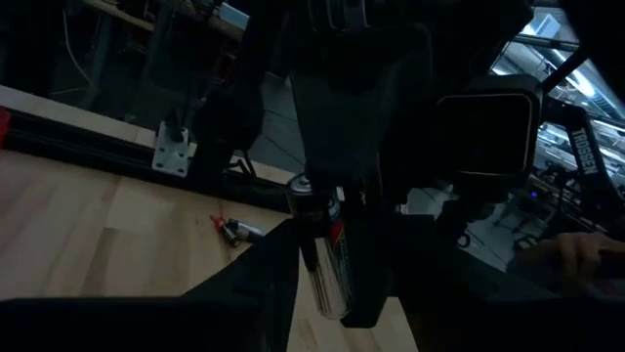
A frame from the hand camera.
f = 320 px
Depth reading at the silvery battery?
Estimated at 0.09 metres.
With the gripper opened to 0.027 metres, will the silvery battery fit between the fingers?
yes
